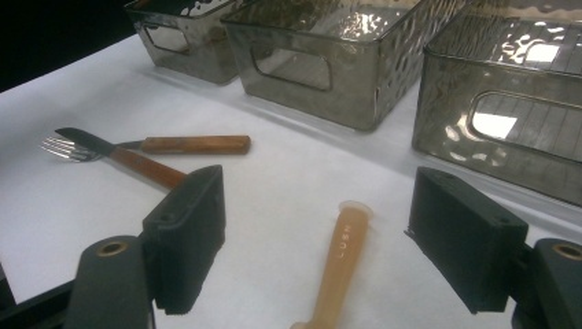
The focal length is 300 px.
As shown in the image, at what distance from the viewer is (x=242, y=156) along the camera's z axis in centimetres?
24.8

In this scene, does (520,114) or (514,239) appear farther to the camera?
(520,114)

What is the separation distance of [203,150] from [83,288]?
0.673 ft

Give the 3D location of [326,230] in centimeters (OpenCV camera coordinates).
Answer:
(2.2, 4.2, 18.7)

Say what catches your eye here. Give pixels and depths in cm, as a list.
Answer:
- pale handle (342, 259): 16.1 cm

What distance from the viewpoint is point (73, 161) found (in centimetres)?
28.2

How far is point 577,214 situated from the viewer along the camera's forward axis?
0.17 metres

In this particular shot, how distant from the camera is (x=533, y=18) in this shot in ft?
1.08

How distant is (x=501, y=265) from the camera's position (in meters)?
0.07

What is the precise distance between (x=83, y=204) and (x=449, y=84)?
0.907 feet

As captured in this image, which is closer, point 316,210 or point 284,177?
point 316,210

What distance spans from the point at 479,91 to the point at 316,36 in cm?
10.9

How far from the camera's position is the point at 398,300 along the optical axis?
151 mm

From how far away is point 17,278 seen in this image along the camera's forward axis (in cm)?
19.7

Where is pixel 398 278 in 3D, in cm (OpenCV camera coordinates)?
(5.8, 6.1, 15.8)

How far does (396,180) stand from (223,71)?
8.75 inches

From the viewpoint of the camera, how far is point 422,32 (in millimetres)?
241

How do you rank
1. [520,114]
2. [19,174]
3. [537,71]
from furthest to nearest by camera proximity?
[19,174] → [520,114] → [537,71]
